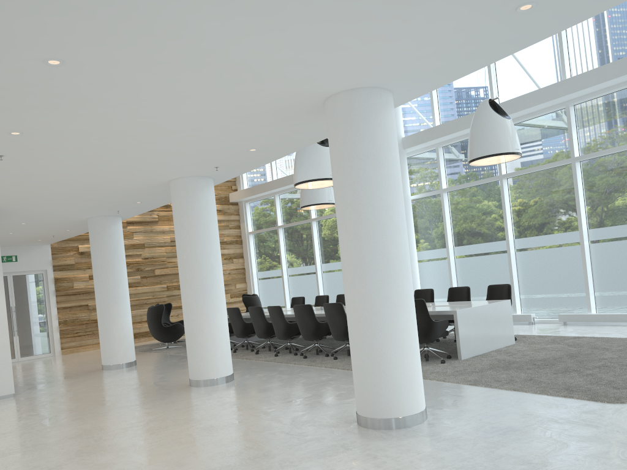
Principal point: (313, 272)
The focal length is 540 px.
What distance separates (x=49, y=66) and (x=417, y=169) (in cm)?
1082

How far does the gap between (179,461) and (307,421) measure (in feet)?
4.47

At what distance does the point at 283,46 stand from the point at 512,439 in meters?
3.46

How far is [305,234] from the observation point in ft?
55.5

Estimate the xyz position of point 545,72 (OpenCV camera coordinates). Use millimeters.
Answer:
(4649, -4005, 10864)

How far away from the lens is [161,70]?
406 centimetres

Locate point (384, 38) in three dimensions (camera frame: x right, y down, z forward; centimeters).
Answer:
(52, -169, 393)

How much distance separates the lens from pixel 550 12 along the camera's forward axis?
378cm

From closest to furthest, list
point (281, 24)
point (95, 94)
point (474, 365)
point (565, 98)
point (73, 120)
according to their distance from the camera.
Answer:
1. point (281, 24)
2. point (95, 94)
3. point (73, 120)
4. point (474, 365)
5. point (565, 98)

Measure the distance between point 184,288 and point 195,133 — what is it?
9.50 ft

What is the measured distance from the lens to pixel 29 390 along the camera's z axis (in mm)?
9383

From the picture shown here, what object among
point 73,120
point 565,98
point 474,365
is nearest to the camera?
point 73,120

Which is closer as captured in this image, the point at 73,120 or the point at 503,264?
the point at 73,120

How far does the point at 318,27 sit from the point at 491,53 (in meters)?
1.63

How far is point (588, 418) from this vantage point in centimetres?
461

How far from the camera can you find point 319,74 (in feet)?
14.7

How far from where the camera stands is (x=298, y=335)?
34.4 feet

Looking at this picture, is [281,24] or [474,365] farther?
[474,365]

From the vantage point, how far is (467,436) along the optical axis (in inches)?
176

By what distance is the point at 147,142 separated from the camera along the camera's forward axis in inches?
235

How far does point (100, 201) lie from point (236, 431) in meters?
5.62

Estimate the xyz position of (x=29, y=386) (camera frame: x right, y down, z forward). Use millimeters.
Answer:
(-5131, 2060, 9816)

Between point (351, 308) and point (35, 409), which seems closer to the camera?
point (351, 308)
